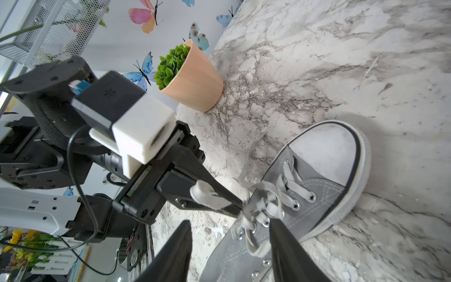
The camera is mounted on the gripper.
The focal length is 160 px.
Vertical misalignment, gripper frame, to the green plant at x=169, y=66: how much and which way?
[A] 0.067 metres down [B] 0.067 metres up
Answer:
[B]
My fingers vs the sneaker: how far apart, left to right?
[A] 0.078 metres right [B] 0.078 metres left
Answer:
[A]
Moving forward 0.6 metres along where it's aimed, does the hand stay short of the green plant at x=169, y=66?
[A] Yes [B] No
Answer:
[B]
how far sideways is the green plant at x=169, y=66 from the tool tip
[A] 0.139 metres right [B] 0.139 metres left
Answer:
[B]
